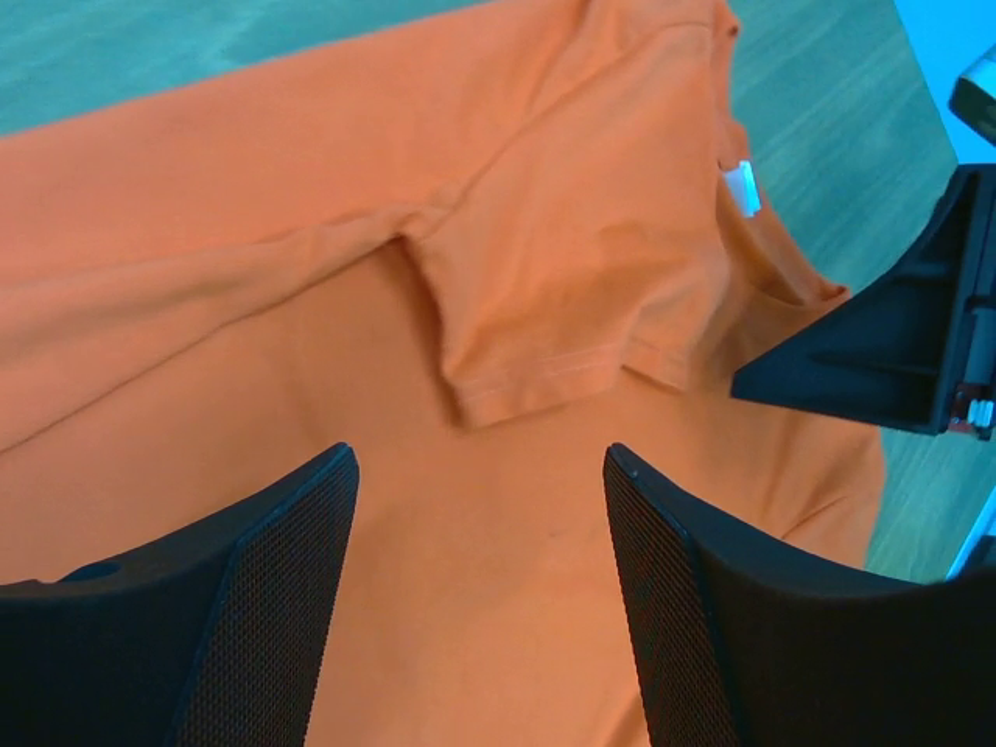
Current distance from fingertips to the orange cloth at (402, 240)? approximately 121 mm
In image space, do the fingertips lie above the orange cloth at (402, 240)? no
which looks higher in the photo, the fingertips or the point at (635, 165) the point at (635, 165)
